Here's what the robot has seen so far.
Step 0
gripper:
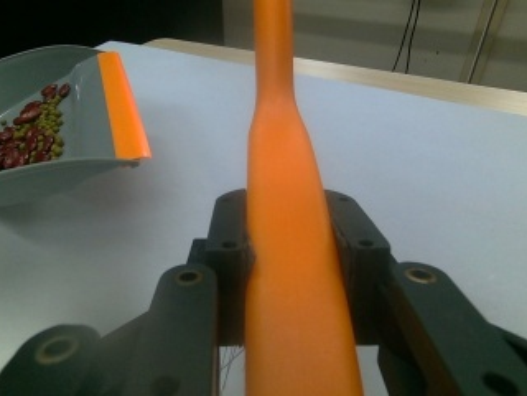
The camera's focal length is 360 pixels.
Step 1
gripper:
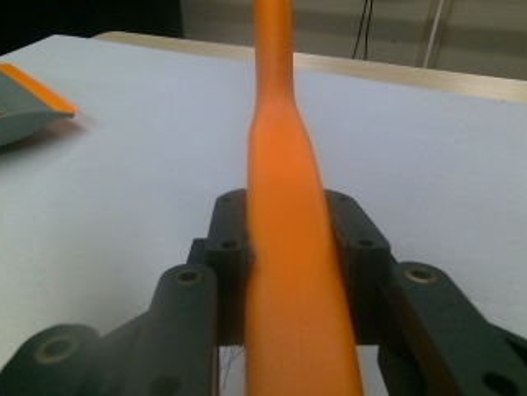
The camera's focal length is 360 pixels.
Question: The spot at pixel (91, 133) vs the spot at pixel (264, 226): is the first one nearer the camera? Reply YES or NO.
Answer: NO

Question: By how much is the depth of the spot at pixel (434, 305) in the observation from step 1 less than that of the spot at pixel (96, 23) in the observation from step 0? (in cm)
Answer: 81.5 centimetres

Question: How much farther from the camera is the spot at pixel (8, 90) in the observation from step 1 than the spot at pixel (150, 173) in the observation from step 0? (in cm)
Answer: 5.8 centimetres

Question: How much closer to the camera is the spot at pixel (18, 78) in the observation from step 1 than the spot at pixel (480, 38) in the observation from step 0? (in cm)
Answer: 85.7 centimetres

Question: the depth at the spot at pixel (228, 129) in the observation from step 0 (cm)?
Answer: roughly 32.0 centimetres

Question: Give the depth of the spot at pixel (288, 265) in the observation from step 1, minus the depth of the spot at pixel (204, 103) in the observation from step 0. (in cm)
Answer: -28.2 centimetres

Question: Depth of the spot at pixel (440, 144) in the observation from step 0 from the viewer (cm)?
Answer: roughly 28.6 centimetres

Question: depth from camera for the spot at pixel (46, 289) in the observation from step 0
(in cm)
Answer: roughly 19.4 centimetres

